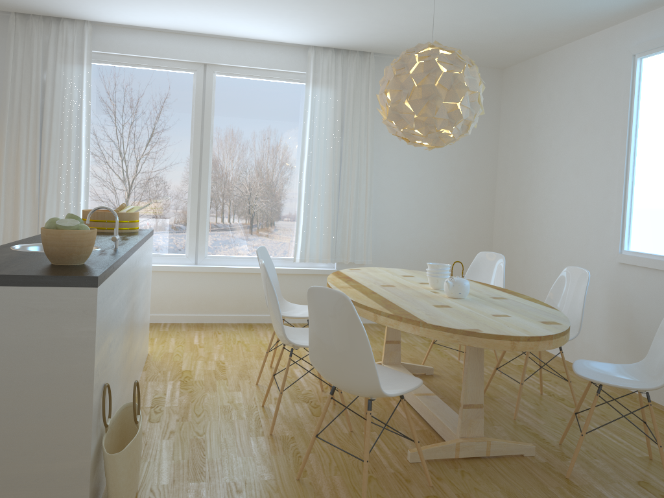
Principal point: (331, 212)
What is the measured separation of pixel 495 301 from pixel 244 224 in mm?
2995

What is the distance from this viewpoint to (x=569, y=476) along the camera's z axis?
2.71 m

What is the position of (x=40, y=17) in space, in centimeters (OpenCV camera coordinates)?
(-254, -171, 501)

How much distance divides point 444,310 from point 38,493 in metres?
1.90

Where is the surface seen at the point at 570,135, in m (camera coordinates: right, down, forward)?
(2.04, -0.66, 4.90)

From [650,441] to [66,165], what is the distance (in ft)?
15.9

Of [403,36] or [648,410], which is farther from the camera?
[403,36]

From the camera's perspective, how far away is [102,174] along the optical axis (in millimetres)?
5309

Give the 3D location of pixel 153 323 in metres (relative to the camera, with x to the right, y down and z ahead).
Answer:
(-1.67, 1.03, 5.36)

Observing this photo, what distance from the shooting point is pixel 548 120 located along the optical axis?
523cm

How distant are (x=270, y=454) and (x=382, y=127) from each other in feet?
12.2

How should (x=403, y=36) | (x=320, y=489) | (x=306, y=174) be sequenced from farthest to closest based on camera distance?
(x=306, y=174) → (x=403, y=36) → (x=320, y=489)

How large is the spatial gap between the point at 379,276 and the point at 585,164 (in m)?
2.04

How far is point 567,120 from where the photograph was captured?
496 cm

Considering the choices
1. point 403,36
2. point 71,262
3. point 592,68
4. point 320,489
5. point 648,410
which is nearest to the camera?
point 71,262

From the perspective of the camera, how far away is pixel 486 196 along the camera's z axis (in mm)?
6076

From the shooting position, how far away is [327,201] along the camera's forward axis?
5589mm

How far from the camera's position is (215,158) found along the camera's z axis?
5.53 metres

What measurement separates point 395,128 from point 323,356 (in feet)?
5.03

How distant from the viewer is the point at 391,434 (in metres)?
3.12

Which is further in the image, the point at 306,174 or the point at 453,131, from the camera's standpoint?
the point at 306,174

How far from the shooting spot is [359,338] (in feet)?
7.48
